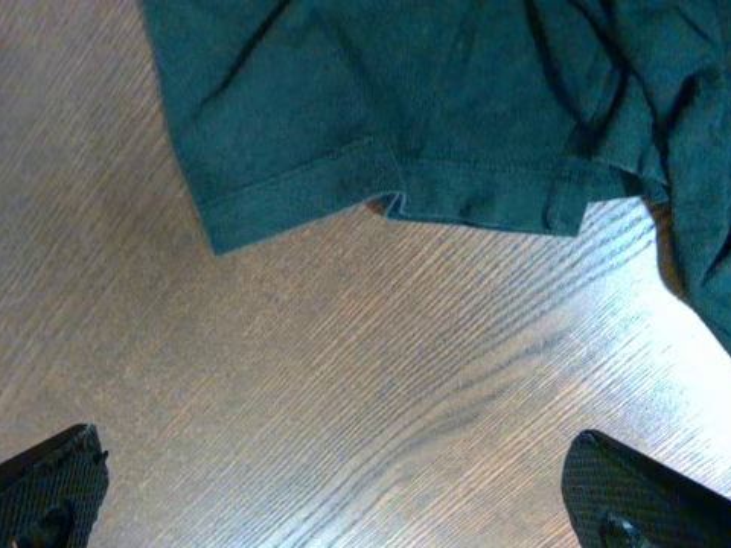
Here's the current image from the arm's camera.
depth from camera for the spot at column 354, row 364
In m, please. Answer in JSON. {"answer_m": 0.230}
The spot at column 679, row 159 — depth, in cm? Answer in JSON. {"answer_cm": 19.1}
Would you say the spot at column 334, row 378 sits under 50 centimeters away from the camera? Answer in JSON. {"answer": true}
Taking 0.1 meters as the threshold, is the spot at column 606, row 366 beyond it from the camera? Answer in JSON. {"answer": true}
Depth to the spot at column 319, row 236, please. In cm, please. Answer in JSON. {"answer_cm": 21.8}
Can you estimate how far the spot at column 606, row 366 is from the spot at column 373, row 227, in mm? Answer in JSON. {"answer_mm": 119}
